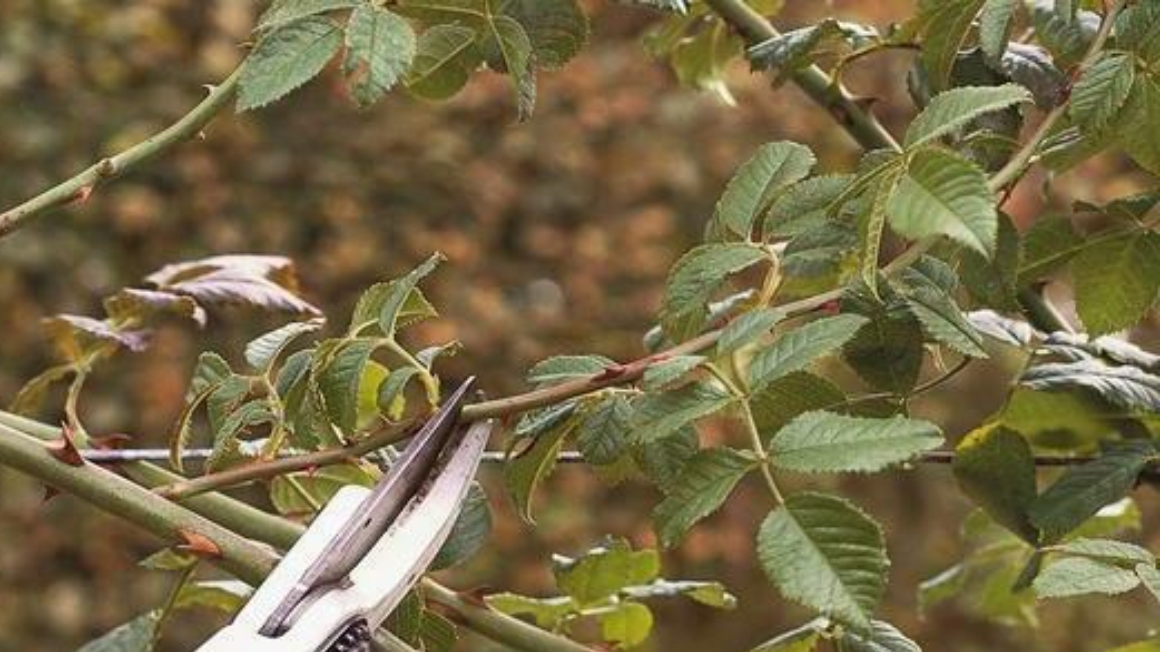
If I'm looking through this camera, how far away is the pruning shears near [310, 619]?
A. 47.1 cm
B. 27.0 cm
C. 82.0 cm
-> C
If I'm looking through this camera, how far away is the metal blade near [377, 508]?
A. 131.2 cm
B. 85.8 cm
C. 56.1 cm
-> B
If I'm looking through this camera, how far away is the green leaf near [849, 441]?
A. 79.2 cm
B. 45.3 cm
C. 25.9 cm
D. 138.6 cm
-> A
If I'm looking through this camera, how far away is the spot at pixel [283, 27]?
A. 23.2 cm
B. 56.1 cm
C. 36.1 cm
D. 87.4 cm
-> D
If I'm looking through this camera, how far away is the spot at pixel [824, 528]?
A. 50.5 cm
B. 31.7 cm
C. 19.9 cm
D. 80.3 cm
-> D
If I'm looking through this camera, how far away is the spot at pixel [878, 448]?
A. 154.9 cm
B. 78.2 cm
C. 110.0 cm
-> B
